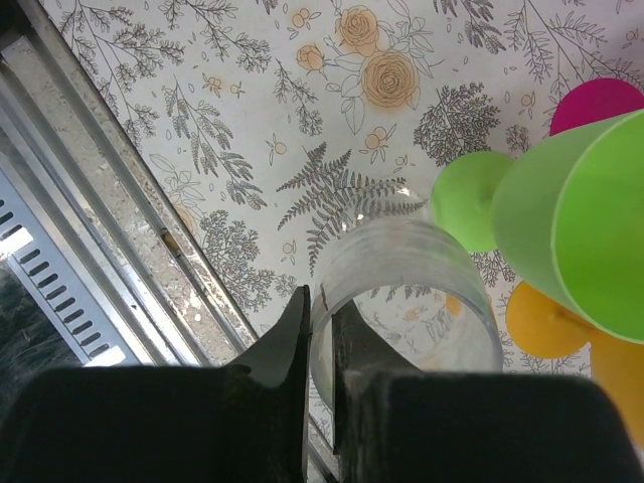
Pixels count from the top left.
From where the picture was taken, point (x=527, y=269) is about 6.2 inches away.
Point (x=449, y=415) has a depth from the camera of 1.2 inches.
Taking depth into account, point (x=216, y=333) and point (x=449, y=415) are 11.7 inches apart.
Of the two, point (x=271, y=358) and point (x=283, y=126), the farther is point (x=283, y=126).
